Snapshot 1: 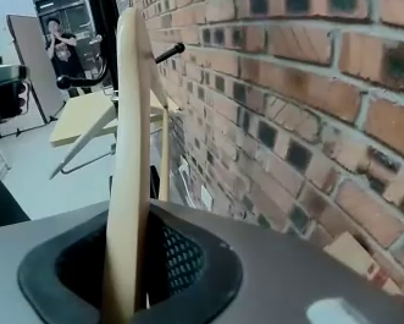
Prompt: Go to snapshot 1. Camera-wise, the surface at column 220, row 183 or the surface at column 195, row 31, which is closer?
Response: The closer one is the surface at column 195, row 31.

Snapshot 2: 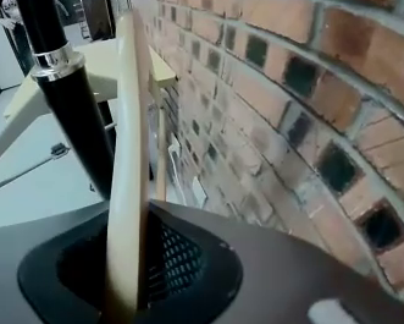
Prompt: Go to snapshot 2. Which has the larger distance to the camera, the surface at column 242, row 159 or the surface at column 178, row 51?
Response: Farther: the surface at column 178, row 51

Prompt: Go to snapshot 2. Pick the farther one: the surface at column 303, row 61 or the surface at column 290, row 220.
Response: Looks like the surface at column 290, row 220.

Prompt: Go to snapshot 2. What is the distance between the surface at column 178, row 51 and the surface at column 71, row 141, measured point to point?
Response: roughly 0.440 m

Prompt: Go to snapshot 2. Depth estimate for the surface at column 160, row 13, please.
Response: Approximately 0.480 m.

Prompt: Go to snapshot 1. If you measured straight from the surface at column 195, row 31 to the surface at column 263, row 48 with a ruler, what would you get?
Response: I get 0.255 m.

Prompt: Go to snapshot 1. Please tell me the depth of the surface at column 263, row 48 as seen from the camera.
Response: Roughly 0.296 m.

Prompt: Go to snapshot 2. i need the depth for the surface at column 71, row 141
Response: It's about 0.168 m away.

